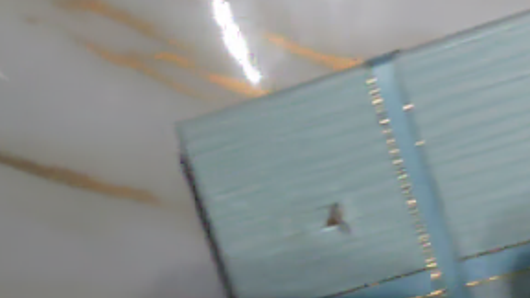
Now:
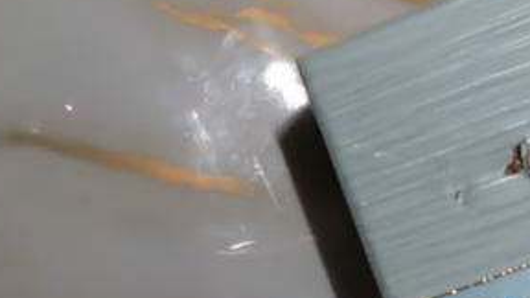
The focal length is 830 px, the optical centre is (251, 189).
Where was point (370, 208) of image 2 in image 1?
[228, 243]
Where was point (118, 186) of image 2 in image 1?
[53, 194]
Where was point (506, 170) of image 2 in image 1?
[327, 222]
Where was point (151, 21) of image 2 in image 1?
[83, 59]
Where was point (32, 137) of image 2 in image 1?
out of view
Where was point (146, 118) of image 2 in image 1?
[76, 139]
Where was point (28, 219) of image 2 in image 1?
out of view
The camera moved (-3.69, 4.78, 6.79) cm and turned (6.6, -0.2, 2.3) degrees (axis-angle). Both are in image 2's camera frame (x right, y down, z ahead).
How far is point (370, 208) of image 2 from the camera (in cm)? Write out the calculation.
Match in image 1: (228, 243)
Lens distortion: small
With the camera's turn undone = (228, 243) rotated by (-6.6, 0.2, -2.3) degrees = (235, 341)
Disparity in x = 235 - 370 = -135 px
Pixels from centre = 235 - 251 = -16 px
Depth = (focal length * move right - pixels from centre * move ahead) / disparity = (830 * (-3.69) - (-16) * 6.79) / (-135) = (-3062.7 - (-108.64)) / (-135) = -2954.06 / (-135) = 21.9 cm
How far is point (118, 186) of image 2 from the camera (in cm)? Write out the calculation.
Match in image 1: (53, 194)
Lens distortion: small
With the camera's turn undone = (53, 194) rotated by (-6.6, 0.2, -2.3) degrees = (57, 298)
Disparity in y = 298 - 186 = 112 px
Pixels from centre = 298 - 189 = 109 px
Depth = (focal length * move down - pixels from centre * move ahead) / disparity = (830 * 4.78 - 109 * 6.79) / 112 = (3967.4 - 740.11) / 112 = 3227.29 / 112 = 28.8 cm
